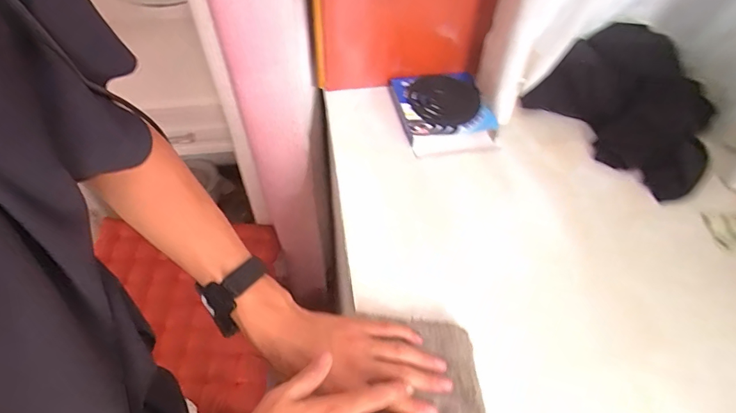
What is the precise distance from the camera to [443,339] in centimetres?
43.9

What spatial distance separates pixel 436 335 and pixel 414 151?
293 mm

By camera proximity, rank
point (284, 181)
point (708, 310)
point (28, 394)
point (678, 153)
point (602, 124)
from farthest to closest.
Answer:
1. point (284, 181)
2. point (602, 124)
3. point (678, 153)
4. point (708, 310)
5. point (28, 394)

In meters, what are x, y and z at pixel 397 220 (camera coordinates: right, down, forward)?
(0.048, 0.023, 0.688)

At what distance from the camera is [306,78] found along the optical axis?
742 millimetres

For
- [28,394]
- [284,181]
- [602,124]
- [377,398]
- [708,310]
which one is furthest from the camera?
[284,181]

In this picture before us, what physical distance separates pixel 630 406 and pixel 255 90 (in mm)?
722

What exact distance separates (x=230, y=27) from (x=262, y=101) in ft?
0.426

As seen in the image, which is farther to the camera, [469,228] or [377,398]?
[469,228]

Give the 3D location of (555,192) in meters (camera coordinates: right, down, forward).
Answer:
(0.266, -0.020, 0.602)

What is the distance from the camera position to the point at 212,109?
3.420ft

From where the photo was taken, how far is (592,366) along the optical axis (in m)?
0.617

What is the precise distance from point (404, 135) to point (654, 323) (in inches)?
16.76

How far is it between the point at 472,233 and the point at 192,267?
1.352 feet

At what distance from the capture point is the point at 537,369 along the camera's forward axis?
2.143ft

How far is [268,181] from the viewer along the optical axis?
2.853 feet

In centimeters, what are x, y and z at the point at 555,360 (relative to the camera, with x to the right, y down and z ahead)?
(28.4, 23.3, 64.3)

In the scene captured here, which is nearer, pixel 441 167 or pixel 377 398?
pixel 377 398

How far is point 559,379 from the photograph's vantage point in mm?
638

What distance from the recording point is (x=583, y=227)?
23.06 inches

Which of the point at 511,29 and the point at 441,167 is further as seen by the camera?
the point at 441,167

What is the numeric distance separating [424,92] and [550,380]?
48.5 cm

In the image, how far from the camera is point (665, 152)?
598 millimetres
